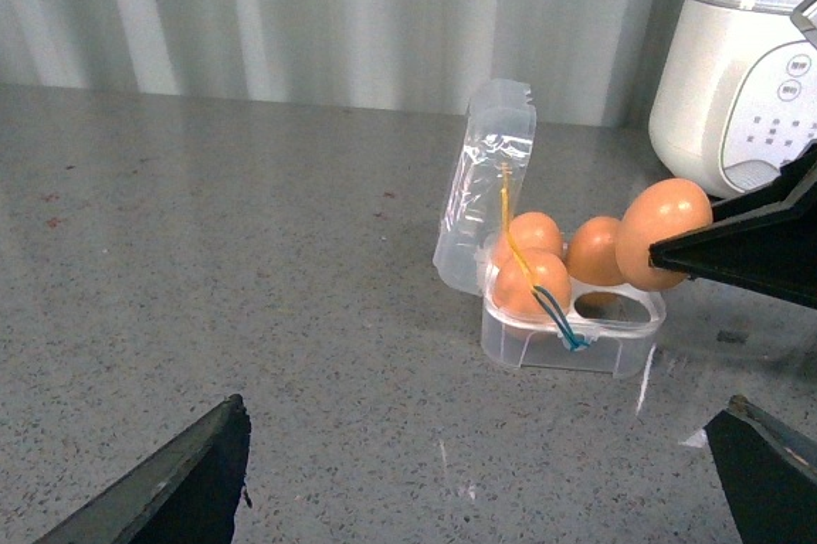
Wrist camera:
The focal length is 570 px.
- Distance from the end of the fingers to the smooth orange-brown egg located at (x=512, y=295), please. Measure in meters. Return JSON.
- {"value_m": 0.20}
